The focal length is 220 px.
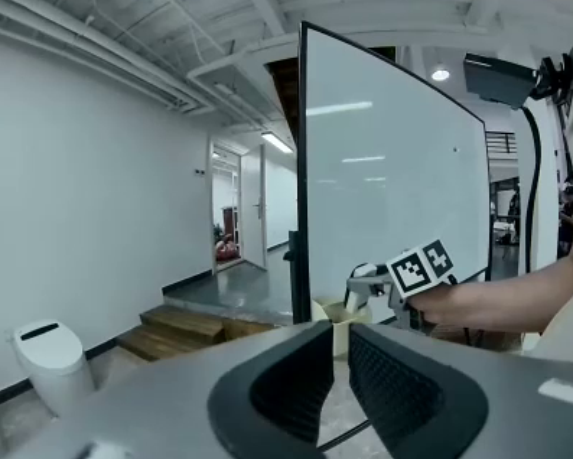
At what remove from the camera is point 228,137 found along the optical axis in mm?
3709

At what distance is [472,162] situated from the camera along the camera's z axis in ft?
2.655

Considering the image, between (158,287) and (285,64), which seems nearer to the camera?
(285,64)

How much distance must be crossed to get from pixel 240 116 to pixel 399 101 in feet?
10.197

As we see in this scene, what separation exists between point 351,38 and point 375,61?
4.428 feet

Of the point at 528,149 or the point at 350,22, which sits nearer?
the point at 528,149

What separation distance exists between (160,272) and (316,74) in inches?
106.30

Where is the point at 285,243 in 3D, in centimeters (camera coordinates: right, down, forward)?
(-3.4, 27.7, 443.7)

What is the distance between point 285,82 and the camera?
221.6 cm

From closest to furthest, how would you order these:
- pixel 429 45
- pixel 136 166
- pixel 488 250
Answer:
pixel 488 250 → pixel 429 45 → pixel 136 166

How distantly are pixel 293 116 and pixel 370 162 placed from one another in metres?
2.652

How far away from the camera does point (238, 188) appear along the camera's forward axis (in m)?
4.059

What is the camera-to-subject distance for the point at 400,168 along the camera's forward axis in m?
0.613

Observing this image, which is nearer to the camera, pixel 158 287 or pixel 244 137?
pixel 158 287

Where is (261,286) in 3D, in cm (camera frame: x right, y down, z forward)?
(-31.8, 71.4, 275.7)

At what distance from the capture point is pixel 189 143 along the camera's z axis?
2.901m

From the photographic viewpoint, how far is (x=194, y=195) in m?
3.046

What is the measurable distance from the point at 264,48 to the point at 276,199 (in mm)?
2796

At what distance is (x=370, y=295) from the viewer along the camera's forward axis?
367 millimetres

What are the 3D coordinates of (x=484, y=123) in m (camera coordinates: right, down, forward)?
(1.154, -0.646, 0.876)

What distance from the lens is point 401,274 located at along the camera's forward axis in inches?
11.94

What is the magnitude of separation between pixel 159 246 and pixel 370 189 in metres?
2.620

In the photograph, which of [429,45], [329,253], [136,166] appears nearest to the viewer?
[329,253]
